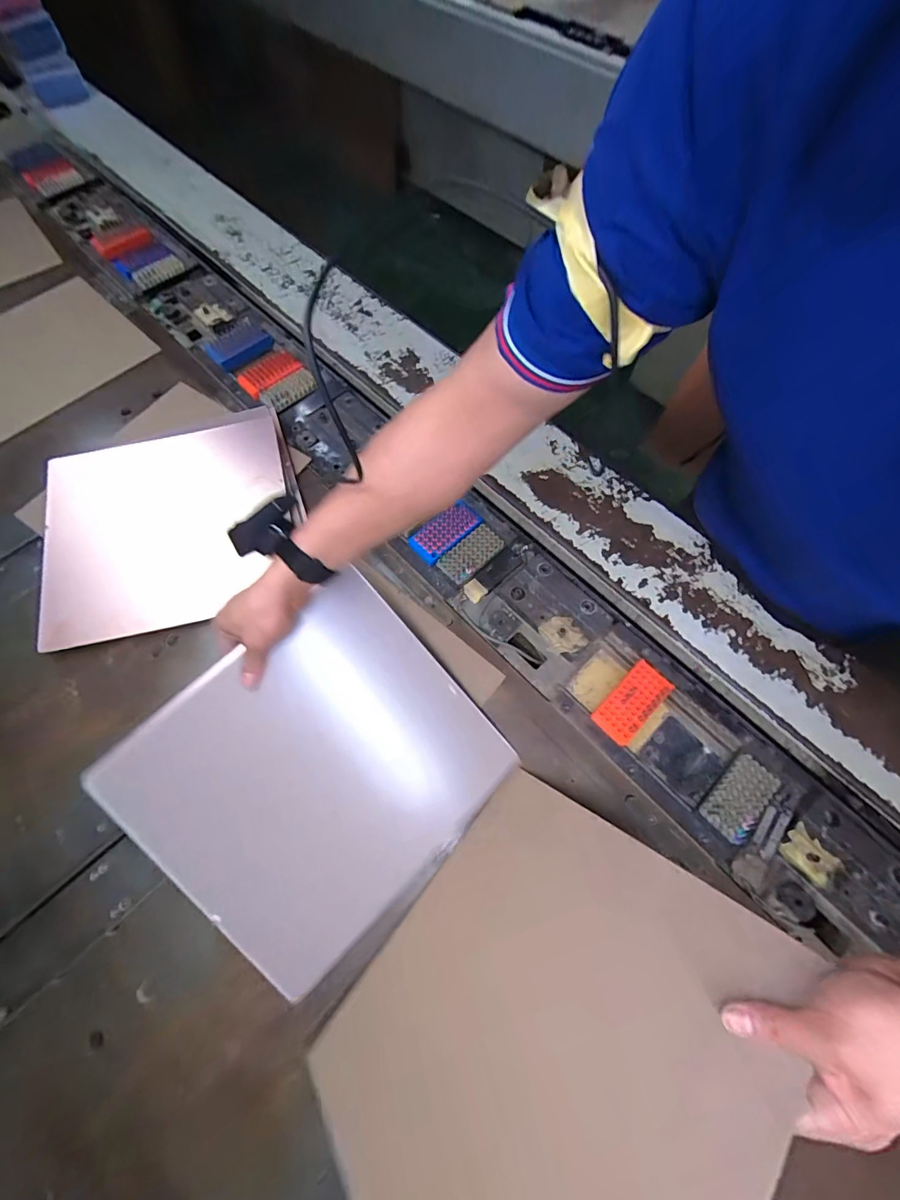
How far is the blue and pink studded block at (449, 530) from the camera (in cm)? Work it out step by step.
Edge pixels: (417, 555), (472, 508)
Real size ~ 11.4 cm
Size in pixels = sqrt((472 - 417)**2 + (555 - 508)**2) = 72 px
Focal length ~ 440 px
Distance from the camera = focal length * real size / size in pixels = 440 * 11.4 / 72 = 69.7 cm
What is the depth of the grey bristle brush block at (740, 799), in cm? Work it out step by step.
Edge pixels: (764, 767), (717, 831)
Real size ~ 10.0 cm
Size in pixels = sqrt((764 - 717)**2 + (831 - 767)**2) = 79 px
Distance from the camera = focal length * real size / size in pixels = 440 * 10.0 / 79 = 55.7 cm
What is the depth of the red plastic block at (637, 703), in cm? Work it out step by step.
Edge pixels: (659, 672), (605, 734)
Real size ~ 11.1 cm
Size in pixels = sqrt((659 - 605)**2 + (734 - 672)**2) = 82 px
Distance from the camera = focal length * real size / size in pixels = 440 * 11.1 / 82 = 59.6 cm
